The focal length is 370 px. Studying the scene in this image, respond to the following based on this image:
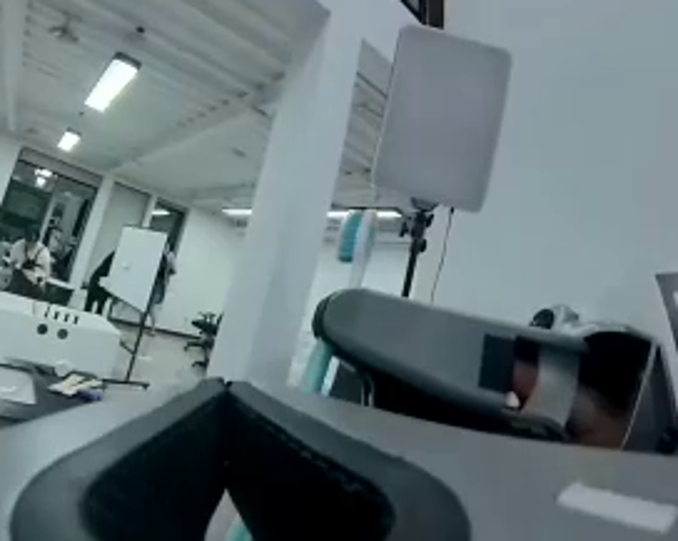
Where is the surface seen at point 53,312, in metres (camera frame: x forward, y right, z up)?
(2.841, -2.576, -0.507)

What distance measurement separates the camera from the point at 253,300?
4.452 feet

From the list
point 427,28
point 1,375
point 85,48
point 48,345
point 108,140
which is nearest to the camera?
point 427,28

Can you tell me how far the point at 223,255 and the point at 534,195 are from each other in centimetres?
444.5

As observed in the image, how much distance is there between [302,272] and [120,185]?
15.009 ft

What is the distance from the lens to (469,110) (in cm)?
82.3

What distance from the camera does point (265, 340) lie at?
1.352 m

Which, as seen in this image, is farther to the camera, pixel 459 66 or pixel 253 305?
pixel 253 305

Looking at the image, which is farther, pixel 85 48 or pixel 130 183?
pixel 130 183

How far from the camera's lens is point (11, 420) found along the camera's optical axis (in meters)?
0.786

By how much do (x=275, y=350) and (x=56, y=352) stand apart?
2695 mm

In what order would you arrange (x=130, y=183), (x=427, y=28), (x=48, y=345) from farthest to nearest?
(x=130, y=183) > (x=48, y=345) > (x=427, y=28)

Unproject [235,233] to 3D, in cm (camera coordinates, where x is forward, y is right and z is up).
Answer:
(564.4, -157.5, 56.0)

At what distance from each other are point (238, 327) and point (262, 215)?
0.440m

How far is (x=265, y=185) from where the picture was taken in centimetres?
145.4

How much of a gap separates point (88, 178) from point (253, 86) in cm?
348.6

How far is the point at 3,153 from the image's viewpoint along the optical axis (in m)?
3.521

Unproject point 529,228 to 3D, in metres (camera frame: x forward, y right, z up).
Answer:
(2.174, 1.097, 0.210)

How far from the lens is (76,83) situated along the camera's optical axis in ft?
9.057

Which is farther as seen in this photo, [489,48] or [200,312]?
[200,312]

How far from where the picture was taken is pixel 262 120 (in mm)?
2932

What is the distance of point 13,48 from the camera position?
6.232ft

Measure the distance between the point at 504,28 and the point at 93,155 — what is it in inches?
195.97
